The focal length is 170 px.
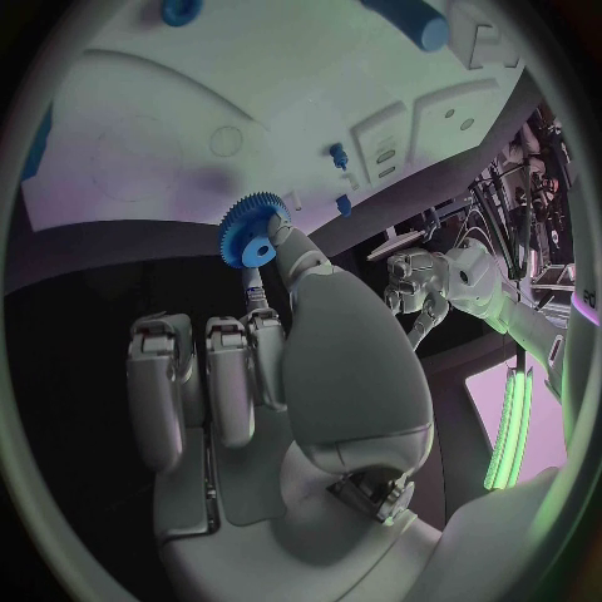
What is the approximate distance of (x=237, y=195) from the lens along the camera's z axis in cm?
14.7

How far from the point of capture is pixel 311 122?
99mm

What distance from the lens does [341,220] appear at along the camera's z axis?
0.338m

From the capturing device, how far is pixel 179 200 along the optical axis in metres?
0.114

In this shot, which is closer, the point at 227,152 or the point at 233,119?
the point at 233,119

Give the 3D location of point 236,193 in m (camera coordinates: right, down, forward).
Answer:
(-0.057, -0.083, 0.145)

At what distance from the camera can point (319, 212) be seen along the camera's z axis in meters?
0.260

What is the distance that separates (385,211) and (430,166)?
177 millimetres

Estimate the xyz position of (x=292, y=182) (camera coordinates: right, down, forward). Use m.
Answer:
(-0.004, -0.101, 0.164)

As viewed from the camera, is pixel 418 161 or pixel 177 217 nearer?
pixel 177 217

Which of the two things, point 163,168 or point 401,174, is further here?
point 401,174

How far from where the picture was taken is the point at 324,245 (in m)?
0.485

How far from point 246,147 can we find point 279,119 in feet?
0.094

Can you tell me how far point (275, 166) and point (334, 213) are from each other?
0.595 ft

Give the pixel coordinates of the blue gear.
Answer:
(251, 236)

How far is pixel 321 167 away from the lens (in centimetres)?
15.5

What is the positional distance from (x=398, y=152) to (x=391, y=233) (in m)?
1.495

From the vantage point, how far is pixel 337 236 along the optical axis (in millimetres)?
456
